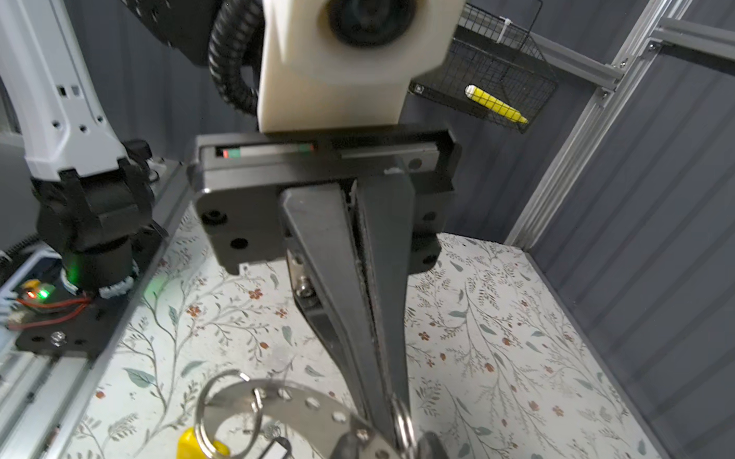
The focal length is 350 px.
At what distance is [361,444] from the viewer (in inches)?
3.67

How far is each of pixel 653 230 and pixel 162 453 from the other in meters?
0.748

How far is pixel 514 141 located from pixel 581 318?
0.373 meters

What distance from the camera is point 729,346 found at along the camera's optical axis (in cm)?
44.1

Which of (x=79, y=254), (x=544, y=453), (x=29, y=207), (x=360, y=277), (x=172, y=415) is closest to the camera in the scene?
(x=360, y=277)

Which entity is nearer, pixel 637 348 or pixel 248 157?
pixel 248 157

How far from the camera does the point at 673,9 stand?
23.72 inches

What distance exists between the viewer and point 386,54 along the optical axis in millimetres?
89

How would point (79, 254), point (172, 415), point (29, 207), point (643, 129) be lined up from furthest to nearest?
point (643, 129)
point (29, 207)
point (79, 254)
point (172, 415)

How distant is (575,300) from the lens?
2.296ft

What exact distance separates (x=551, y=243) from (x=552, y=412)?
1.395ft

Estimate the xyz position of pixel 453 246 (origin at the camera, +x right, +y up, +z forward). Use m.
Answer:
(0.186, -0.036, 0.746)

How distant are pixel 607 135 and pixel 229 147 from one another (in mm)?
802

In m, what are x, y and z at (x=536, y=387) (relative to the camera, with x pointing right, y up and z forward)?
(0.253, -0.221, 0.493)

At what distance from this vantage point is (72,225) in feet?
1.158

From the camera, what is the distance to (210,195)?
4.43 inches

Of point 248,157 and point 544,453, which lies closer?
point 248,157

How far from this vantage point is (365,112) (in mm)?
139

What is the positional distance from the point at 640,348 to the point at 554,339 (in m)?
0.137

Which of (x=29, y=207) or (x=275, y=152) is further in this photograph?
(x=29, y=207)

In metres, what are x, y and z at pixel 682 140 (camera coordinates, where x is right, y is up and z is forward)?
(0.521, 0.137, 0.554)

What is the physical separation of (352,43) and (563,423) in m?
0.547

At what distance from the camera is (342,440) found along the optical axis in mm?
85
